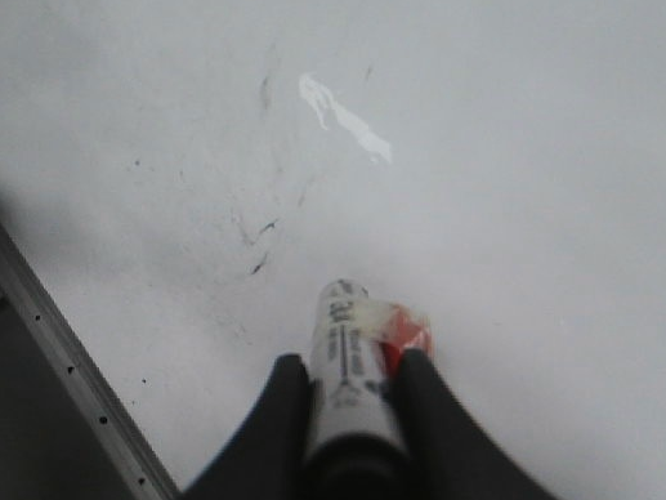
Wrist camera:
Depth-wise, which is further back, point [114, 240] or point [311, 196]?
point [114, 240]
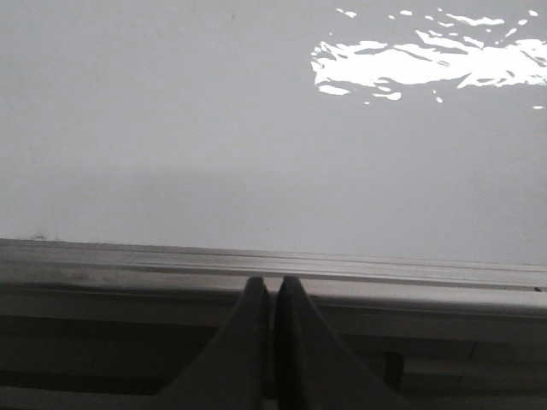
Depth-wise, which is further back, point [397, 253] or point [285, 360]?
point [397, 253]
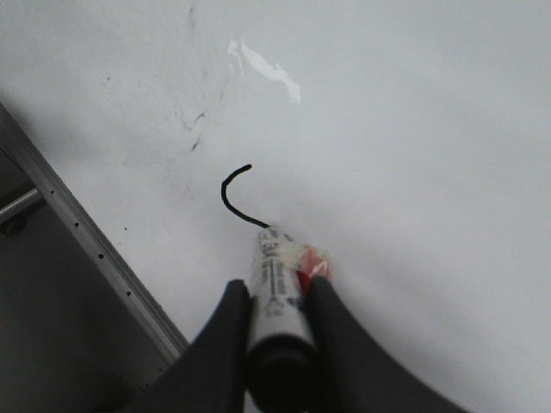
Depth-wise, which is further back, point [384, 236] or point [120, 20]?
point [120, 20]
